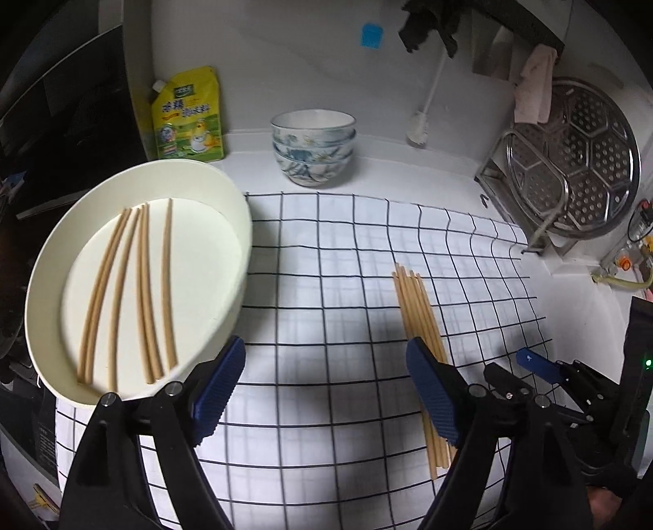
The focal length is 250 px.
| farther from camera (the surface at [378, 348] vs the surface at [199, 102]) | the surface at [199, 102] |
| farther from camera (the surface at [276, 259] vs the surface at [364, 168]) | the surface at [364, 168] |
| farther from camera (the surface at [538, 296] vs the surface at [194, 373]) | the surface at [538, 296] |
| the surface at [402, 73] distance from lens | 0.306 m |
